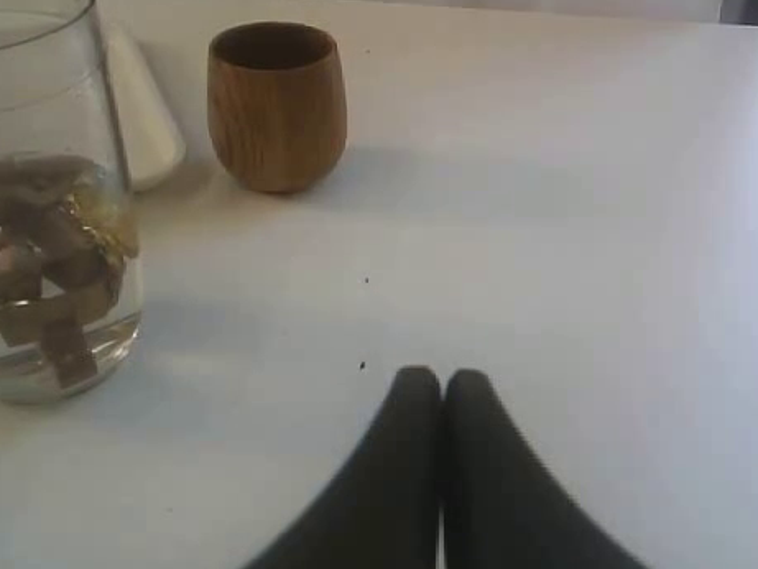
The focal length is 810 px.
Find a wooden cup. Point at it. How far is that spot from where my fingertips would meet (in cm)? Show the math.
Where the fingertips would meet: at (444, 462), depth ~ 12.0 cm
Wooden cup: at (277, 106), depth ~ 41.9 cm
Ahead = object depth - fingertip depth = 41.9 - 12.0 = 29.9 cm
Right of the fingertips ~ -8.2 cm
Down from the fingertips ~ -10.0 cm
Straight-line distance = sqrt(ahead**2 + right**2 + down**2) = sqrt(29.9**2 + (-8.2)**2 + (-10.0)**2) = 32.6 cm
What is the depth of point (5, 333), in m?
0.298
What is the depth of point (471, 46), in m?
0.655
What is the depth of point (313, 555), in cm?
7.1
